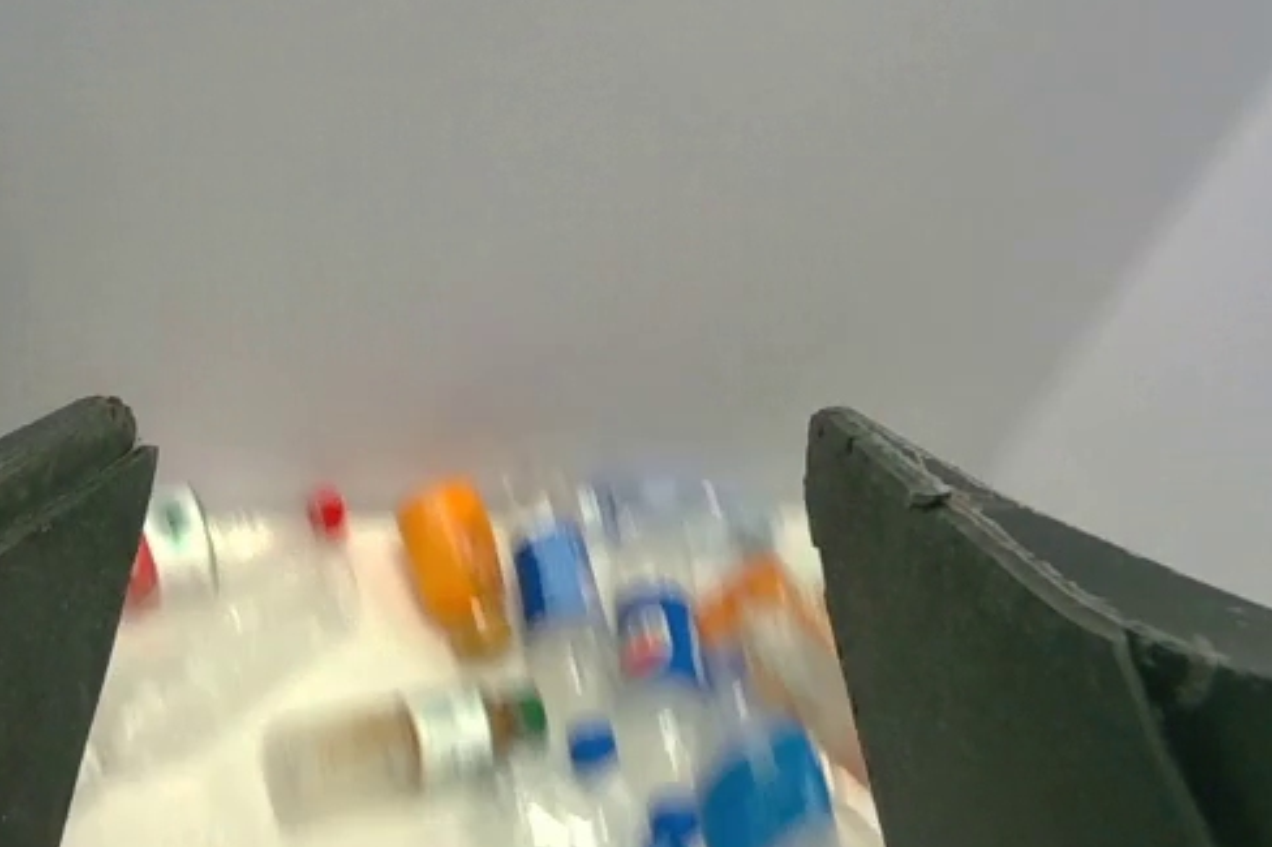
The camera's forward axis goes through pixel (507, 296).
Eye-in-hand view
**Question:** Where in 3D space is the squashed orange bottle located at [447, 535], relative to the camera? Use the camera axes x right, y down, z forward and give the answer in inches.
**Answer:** (-1.6, 6.4, 30.2)

